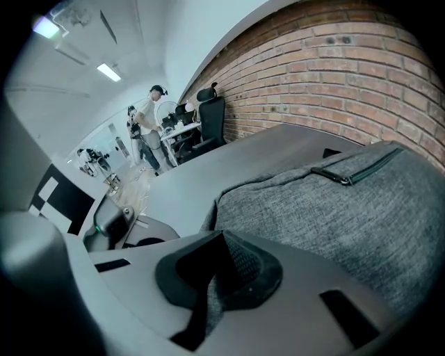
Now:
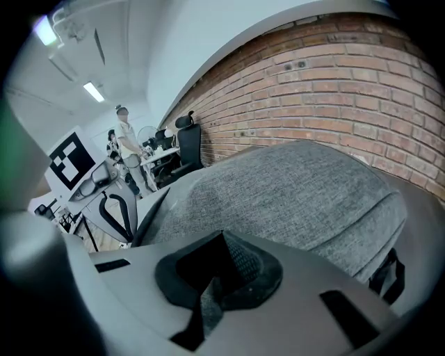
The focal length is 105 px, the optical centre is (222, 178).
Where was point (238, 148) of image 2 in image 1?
[267, 125]
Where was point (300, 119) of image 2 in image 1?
[342, 100]
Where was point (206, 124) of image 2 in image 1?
[230, 96]
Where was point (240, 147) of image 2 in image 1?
[269, 123]
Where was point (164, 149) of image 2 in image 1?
[184, 124]
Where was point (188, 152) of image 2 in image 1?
[209, 128]
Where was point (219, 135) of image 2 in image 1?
[245, 109]
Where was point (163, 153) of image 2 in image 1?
[183, 128]
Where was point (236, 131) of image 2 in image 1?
[266, 105]
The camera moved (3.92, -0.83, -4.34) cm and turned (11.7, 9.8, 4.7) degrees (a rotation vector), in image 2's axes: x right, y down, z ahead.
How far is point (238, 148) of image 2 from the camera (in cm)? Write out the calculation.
Same point in image 1: (267, 125)
Lens distortion: too large to triangulate
Depth by eye ≈ 88.1 cm
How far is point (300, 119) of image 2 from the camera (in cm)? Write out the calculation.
Same point in image 1: (342, 100)
Lens distortion: too large to triangulate
Depth by eye ≈ 42.2 cm
